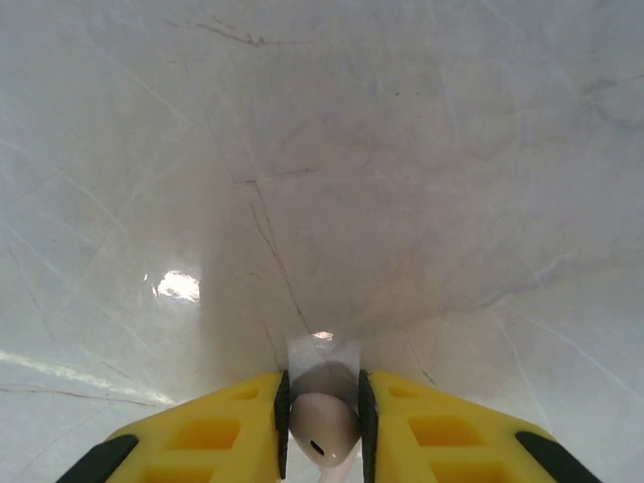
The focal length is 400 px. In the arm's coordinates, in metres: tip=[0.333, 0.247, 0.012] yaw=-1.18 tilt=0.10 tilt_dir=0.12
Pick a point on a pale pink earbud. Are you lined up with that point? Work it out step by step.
Pale pink earbud: at (322, 431)
Spot straight below the gripper: (323, 391)
Offset right in the image ≈ -0.001 m
Offset up in the image ≈ -0.004 m
Image right, in the arm's axes = (cos(yaw), sin(yaw)) = (cos(-1.18), sin(-1.18)) = (0.381, -0.925)
Image up, in the arm's axes = (-sin(yaw), cos(yaw)) = (0.925, 0.381)
Move = offset right * image right + offset up * image up = -0.001 * (0.381, -0.925) + (-0.004) * (0.925, 0.381) = (-0.004, -0.001) m
New position = tip + move = (0.333, 0.247) + (-0.004, -0.001) = (0.329, 0.246) m
Distance to move = sqrt((-0.004)^2 + (-0.001)^2) = 0.004 m
Lined up (within 0.02 m)? 0.004 < 0.02, so yes
